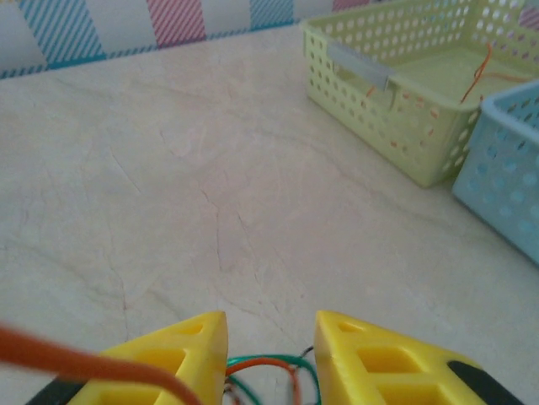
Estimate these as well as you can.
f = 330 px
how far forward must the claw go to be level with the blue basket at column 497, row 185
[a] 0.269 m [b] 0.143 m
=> b
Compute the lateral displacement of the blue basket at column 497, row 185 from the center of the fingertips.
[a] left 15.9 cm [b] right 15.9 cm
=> b
